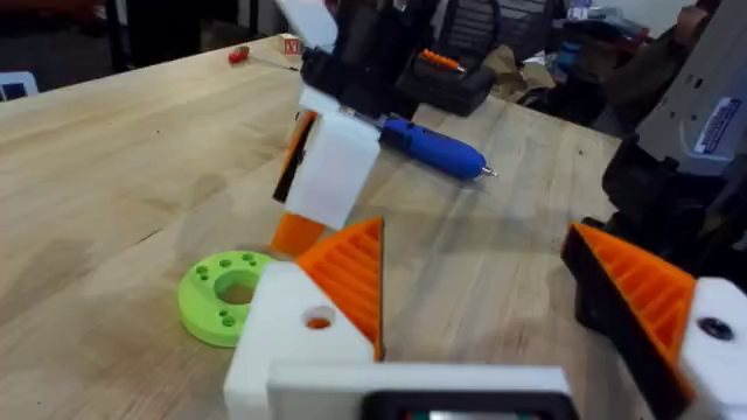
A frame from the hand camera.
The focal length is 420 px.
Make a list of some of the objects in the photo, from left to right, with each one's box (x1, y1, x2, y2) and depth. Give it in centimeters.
- green plastic ring: [177, 251, 273, 348]; 30.5 cm
- blue electric screwdriver: [381, 118, 497, 180]; 56.7 cm

